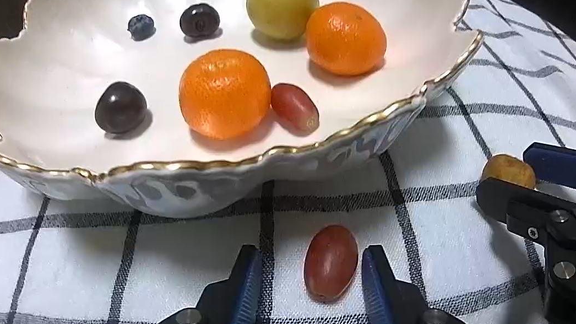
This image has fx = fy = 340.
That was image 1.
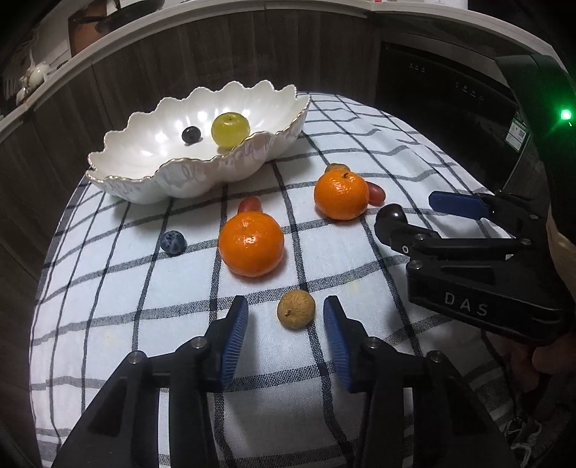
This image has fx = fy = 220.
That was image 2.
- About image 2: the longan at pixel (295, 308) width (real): 22 mm
